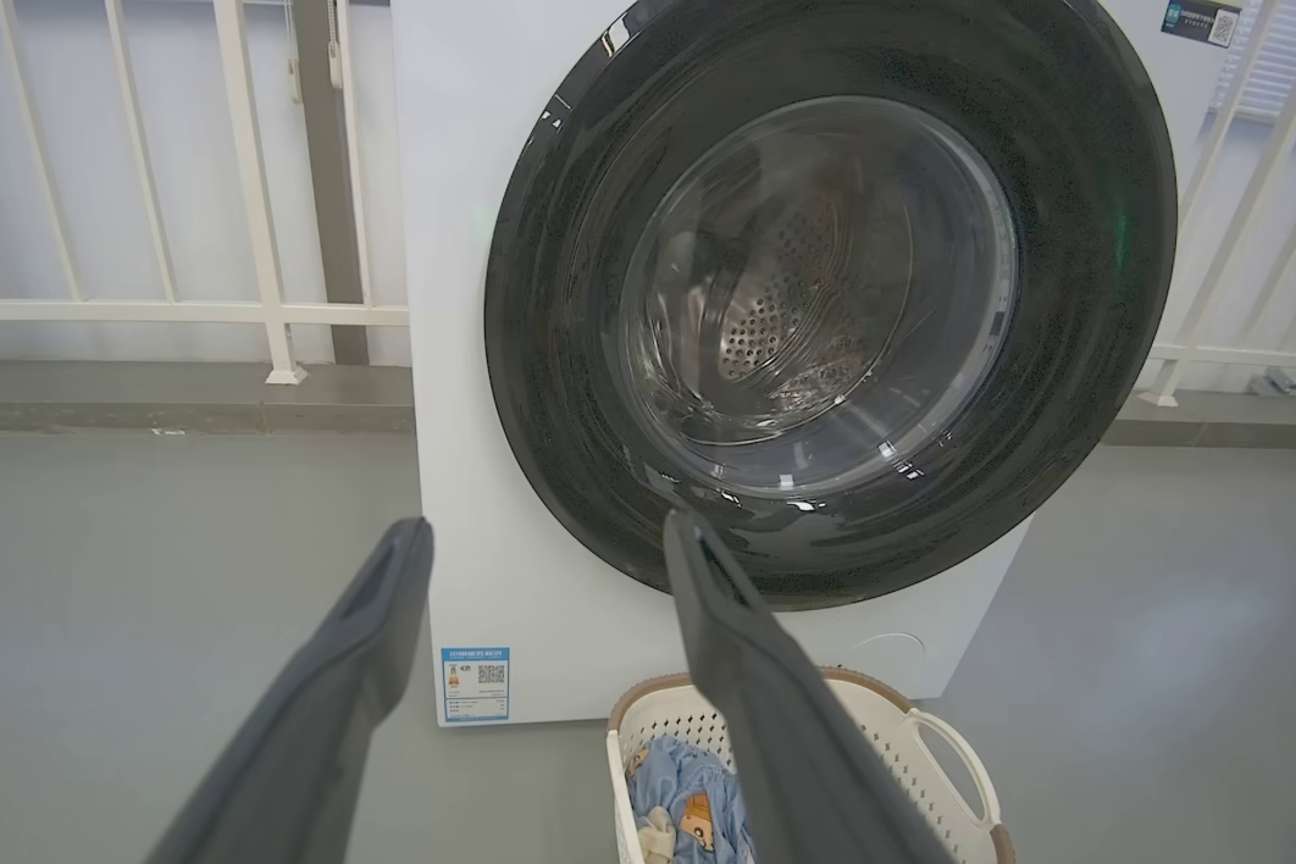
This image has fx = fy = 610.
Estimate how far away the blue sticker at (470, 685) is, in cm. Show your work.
Real span: about 6.4 cm
Opposite edges: (441, 685), (509, 685)
Span in the image = 509 - 441 = 68 px
Depth = focal length * real span / span in the image = 610 * 6.4 / 68 = 57.4 cm
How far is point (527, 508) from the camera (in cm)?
49.0
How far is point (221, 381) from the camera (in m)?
1.23
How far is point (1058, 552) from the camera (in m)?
0.96
